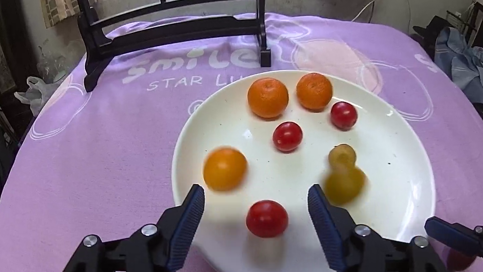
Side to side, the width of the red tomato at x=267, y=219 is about 3.1cm.
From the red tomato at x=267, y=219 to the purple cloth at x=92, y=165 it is 21.6cm.
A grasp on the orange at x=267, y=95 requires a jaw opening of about 4.5cm.
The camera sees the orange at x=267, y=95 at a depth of 22.1cm.
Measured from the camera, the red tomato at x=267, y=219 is 14.2cm away.
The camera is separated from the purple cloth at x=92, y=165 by 20.1cm.
